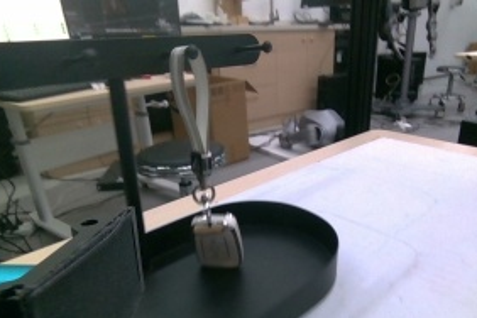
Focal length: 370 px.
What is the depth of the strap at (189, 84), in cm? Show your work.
Actual size ≈ 7.4 cm
Edges: (185, 46), (198, 153)
Apparent size = √((198 − 185)² + (153 − 46)²) = 108 px
Distance = focal length × actual size ÷ apparent size = 370 × 7.4 ÷ 108 = 25.4 cm
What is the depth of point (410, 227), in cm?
39.9
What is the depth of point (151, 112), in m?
2.368
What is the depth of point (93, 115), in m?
1.831
